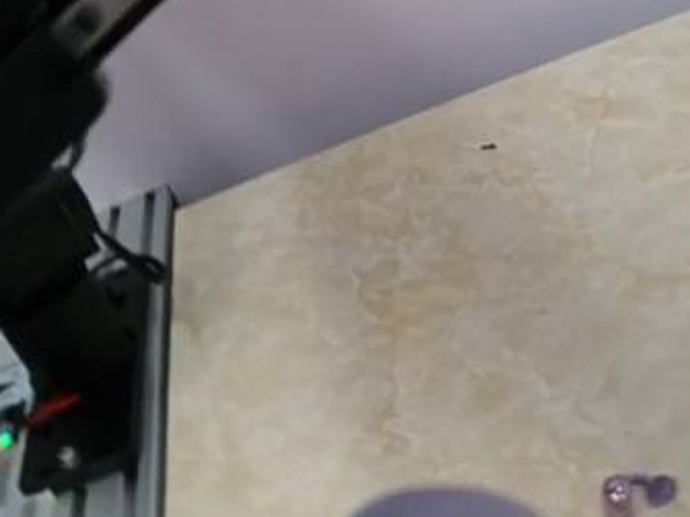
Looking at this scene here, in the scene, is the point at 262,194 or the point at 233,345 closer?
the point at 233,345

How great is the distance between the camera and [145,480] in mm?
527

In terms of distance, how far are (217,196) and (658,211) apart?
33.9cm

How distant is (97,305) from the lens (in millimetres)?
600

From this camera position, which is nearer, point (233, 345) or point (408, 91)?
point (233, 345)

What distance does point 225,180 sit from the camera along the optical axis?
818 millimetres

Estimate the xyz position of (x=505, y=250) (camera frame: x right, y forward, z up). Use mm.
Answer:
(89, 577, 5)

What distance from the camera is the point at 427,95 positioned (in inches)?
31.41

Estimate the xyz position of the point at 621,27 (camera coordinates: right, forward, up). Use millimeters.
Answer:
(212, 788, 179)

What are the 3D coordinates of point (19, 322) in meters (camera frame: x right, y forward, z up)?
(-0.181, 0.574, -0.035)

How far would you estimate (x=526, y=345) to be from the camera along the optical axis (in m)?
0.505

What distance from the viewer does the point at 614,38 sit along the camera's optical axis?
0.744m

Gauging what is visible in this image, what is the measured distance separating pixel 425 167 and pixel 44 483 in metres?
0.312

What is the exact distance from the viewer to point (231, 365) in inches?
23.03

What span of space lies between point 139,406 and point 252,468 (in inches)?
3.80

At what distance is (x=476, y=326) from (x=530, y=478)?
0.114 metres

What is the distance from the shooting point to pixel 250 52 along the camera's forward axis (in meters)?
0.768

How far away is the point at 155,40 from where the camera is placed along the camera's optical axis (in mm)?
754

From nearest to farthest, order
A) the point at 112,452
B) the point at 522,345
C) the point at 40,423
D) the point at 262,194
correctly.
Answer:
1. the point at 522,345
2. the point at 112,452
3. the point at 40,423
4. the point at 262,194

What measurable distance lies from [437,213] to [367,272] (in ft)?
0.199

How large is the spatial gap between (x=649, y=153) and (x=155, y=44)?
0.364 meters

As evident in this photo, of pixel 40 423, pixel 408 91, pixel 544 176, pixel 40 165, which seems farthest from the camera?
pixel 408 91

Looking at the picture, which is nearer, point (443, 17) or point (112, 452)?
point (112, 452)
